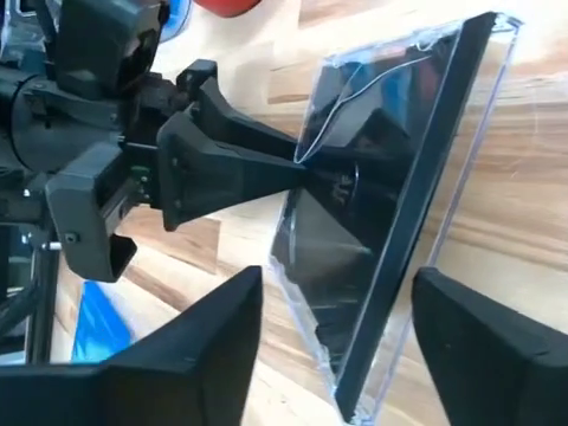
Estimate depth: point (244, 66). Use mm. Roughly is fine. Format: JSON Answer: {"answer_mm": 294}
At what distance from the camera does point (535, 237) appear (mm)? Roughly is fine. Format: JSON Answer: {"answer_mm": 143}
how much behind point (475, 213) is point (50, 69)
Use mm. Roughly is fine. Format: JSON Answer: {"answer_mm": 30}
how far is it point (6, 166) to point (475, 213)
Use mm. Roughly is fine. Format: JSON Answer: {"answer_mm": 225}
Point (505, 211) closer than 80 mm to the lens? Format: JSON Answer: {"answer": false}
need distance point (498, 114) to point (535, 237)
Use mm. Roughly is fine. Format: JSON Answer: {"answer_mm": 53}
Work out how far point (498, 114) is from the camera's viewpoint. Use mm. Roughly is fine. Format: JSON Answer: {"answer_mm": 156}
